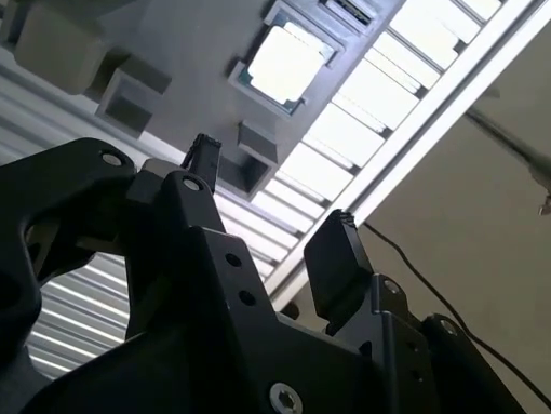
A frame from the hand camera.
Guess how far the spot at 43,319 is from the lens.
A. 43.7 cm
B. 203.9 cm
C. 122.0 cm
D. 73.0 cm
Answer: A
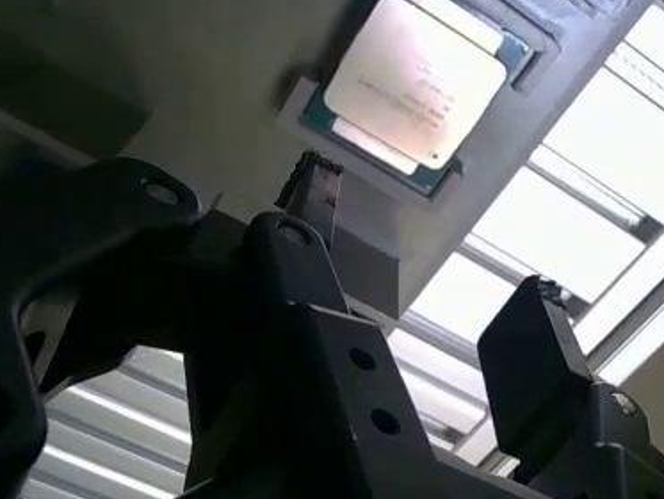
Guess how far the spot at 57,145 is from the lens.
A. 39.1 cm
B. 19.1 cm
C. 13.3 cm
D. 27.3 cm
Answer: B
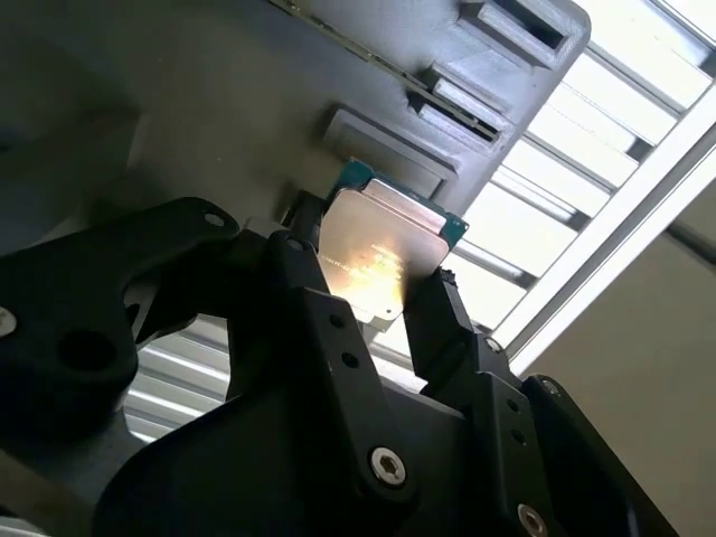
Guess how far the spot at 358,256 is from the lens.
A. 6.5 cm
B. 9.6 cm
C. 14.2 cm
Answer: C
